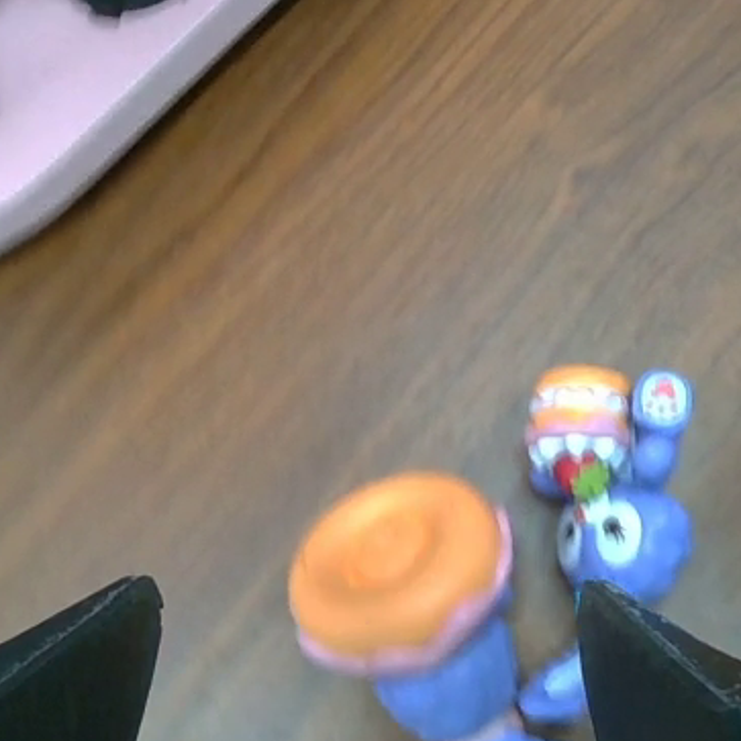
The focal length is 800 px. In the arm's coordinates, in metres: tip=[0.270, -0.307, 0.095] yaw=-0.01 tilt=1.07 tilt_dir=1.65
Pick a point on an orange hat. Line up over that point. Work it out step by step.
Orange hat: at (401, 572)
Where the gripper would land: (398, 608)
Gap right in the image ~ -0.001 m
Gap up in the image ~ 0.009 m
Image right, in the arm's axes = (cos(yaw), sin(yaw)) = (cos(-0.01), sin(-0.01)) = (1.000, -0.010)
Image up, in the arm's axes = (-sin(yaw), cos(yaw)) = (0.010, 1.000)
Move = gap right * image right + gap up * image up = -0.001 * (1.000, -0.010) + 0.009 * (0.010, 1.000) = (-0.001, 0.009) m
New position = tip + move = (0.270, -0.307) + (-0.001, 0.009) = (0.269, -0.298) m
Length of the move = sqrt((-0.001)**2 + 0.009**2) = 0.009 m
Lined up before the move (within 0.02 m)? 0.009 < 0.02, so yes
